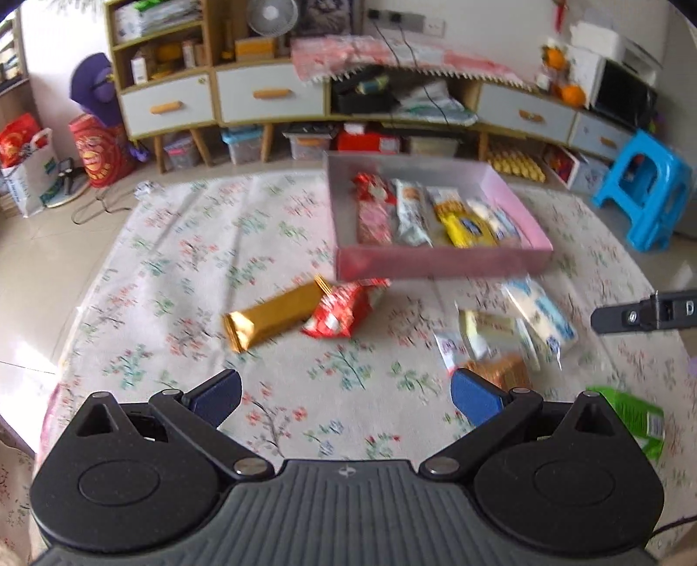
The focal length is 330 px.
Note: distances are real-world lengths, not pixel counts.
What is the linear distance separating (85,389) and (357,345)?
26.6cm

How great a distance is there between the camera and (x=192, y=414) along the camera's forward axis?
0.08m

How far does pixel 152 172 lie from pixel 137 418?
4.638 feet

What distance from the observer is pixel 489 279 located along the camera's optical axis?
1.107 feet

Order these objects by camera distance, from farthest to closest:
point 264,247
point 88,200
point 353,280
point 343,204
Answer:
point 88,200 > point 343,204 > point 264,247 > point 353,280

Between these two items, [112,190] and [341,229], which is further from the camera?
[112,190]

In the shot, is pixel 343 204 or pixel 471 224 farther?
pixel 343 204

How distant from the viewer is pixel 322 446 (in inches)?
8.59

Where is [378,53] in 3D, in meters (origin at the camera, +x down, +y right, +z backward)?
(-0.801, 0.109, -0.849)

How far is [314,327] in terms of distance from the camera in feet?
0.91

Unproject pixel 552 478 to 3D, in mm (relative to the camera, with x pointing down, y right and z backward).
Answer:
(37, 42, -48)

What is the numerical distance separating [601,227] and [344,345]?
0.52 meters

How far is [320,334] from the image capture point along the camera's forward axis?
0.886ft

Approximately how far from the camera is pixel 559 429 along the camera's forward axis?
0.07m

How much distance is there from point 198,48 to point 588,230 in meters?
1.30

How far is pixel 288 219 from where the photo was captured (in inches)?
15.17

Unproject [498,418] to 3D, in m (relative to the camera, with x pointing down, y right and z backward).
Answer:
(0.033, 0.042, -0.077)

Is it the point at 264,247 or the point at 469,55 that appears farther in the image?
the point at 469,55

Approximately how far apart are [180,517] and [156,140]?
1.37 metres

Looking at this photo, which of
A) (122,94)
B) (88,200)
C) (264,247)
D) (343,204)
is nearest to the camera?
(264,247)

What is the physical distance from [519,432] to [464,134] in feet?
4.15

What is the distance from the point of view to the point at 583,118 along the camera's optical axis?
3.073ft

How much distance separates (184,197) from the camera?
16.40 inches
